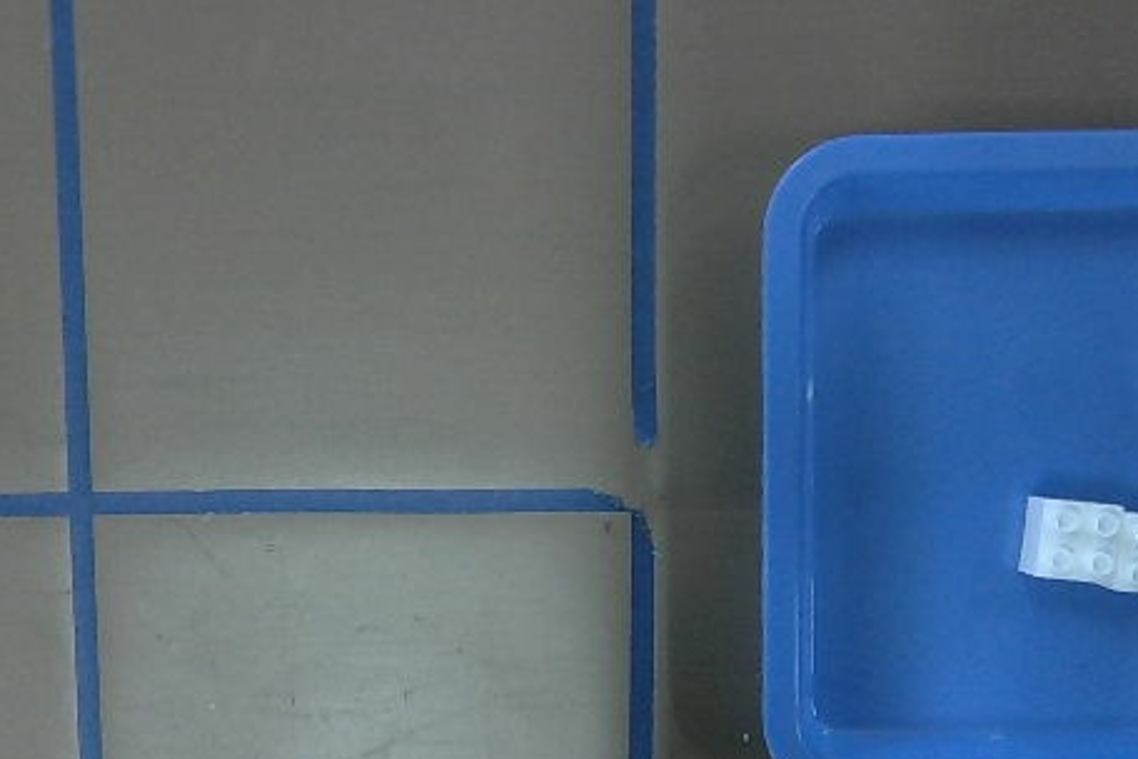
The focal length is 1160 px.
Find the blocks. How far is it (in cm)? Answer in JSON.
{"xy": [1114, 548], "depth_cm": 46.7}
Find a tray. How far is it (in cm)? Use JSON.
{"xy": [907, 288], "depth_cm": 47.9}
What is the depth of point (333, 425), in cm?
49.3
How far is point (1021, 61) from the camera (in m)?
0.472
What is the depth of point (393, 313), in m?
0.489
